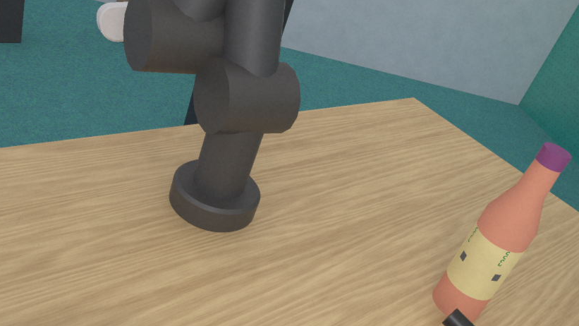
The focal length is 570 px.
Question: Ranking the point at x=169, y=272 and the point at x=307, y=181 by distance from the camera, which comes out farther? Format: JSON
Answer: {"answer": "point at x=307, y=181"}

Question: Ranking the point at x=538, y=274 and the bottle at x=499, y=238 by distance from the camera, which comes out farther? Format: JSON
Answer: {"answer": "point at x=538, y=274"}

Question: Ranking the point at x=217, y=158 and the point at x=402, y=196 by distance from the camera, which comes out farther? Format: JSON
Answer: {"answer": "point at x=402, y=196"}

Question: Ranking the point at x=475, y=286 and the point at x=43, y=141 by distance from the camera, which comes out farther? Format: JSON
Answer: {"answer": "point at x=43, y=141"}

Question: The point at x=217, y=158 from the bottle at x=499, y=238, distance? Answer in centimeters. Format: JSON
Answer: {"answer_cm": 32.0}

